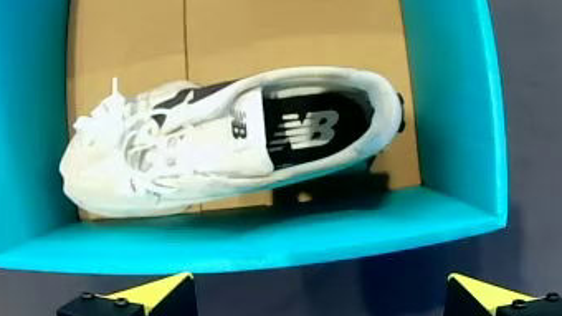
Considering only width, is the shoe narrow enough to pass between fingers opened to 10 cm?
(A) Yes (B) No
(A)
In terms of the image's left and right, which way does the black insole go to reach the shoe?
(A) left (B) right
(A)
